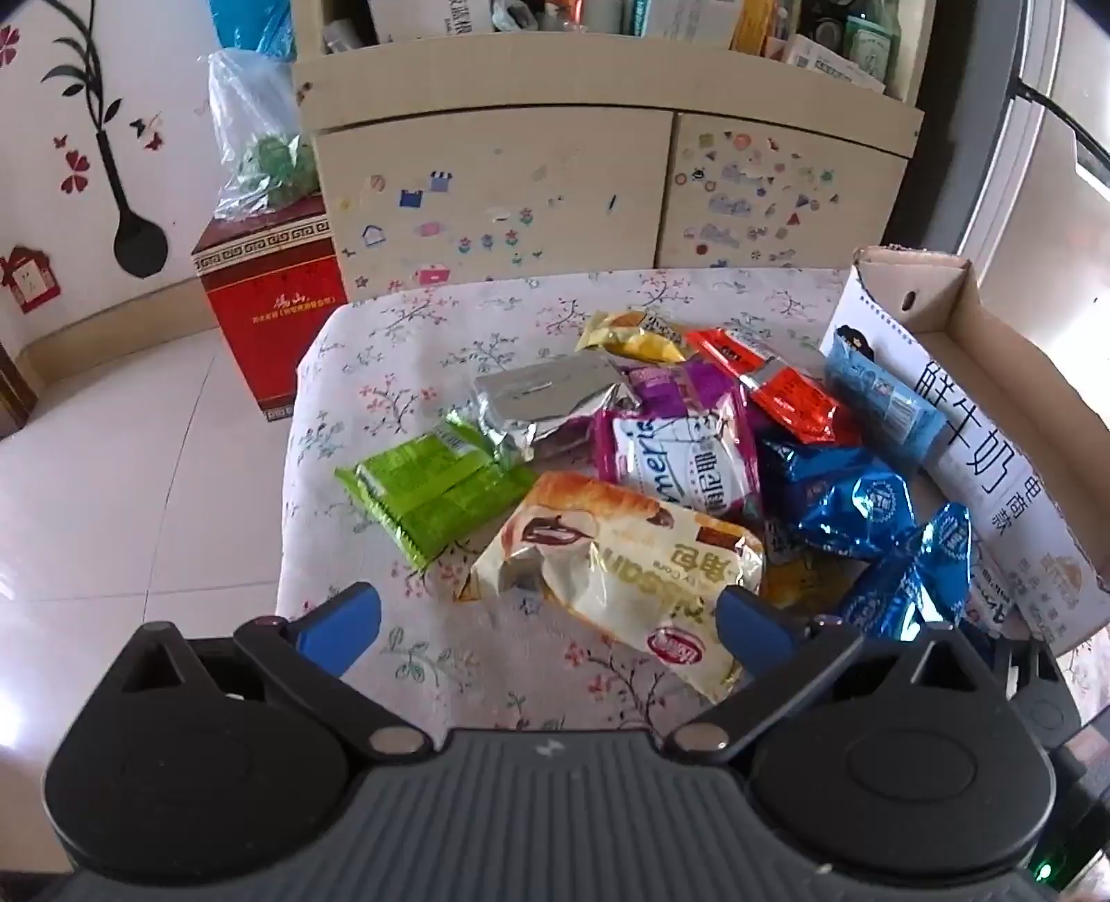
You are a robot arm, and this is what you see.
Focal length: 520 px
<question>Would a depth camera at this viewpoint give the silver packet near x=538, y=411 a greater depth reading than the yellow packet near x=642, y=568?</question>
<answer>yes</answer>
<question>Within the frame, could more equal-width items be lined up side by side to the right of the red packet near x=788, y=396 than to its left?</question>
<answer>no</answer>
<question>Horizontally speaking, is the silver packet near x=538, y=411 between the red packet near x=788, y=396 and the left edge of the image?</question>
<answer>yes</answer>
